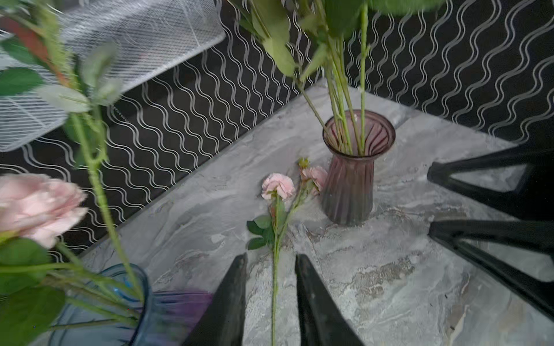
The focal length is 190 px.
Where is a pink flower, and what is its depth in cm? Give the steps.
Pixel: (278, 183)
Opposite edges: (262, 186), (294, 186)
Apparent span = 294 - 262 = 32 px
Real span ~ 7.6 cm
Depth = focal length * real span / apparent span = 190 * 7.6 / 32 = 45.1 cm
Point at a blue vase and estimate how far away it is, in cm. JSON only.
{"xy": [172, 311], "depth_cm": 25.3}
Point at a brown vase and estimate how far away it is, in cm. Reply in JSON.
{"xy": [347, 195], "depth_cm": 33.5}
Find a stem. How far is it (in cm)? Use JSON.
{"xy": [93, 323], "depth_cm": 21.0}
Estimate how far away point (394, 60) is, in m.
0.601
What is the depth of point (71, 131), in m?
0.173
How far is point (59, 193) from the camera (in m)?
0.177
